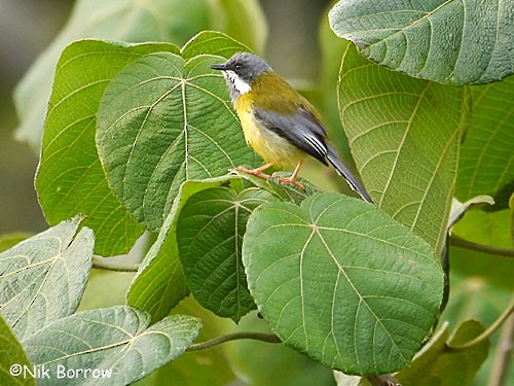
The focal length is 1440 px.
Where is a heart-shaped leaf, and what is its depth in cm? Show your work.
Position in the image: (404, 141)
Opposite edges: (351, 46), (443, 244)
Span in pixels = √((443 − 351)² + (244 − 46)²) = 218 px
Physical span ≈ 11.8 cm
Distance = focal length × physical span / span in pixels = 1440 × 11.8 / 218 = 77.9 cm
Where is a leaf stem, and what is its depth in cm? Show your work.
Position in the image: (234, 338)
Opposite edges: (187, 348), (278, 337)
Span in pixels = √((278 − 187)² + (348 − 337)²) = 92 px
Physical span ≈ 4.5 cm
Distance = focal length × physical span / span in pixels = 1440 × 4.5 / 92 = 70.4 cm
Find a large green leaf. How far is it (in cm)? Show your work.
Position in the image: (77, 143)
Opposite edges: (87, 40), (96, 250)
Span in pixels = √((96 − 87)² + (250 − 40)²) = 210 px
Physical span ≈ 11.7 cm
Distance = focal length × physical span / span in pixels = 1440 × 11.7 / 210 = 80.2 cm
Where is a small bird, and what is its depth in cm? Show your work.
Position in the image: (279, 120)
Opposite edges: (227, 61), (367, 201)
Span in pixels = √((367 − 227)² + (201 − 61)²) = 198 px
Physical span ≈ 12.2 cm
Distance = focal length × physical span / span in pixels = 1440 × 12.2 / 198 = 88.7 cm
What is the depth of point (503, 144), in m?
0.86
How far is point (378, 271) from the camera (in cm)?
67.1
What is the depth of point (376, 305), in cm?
66.3
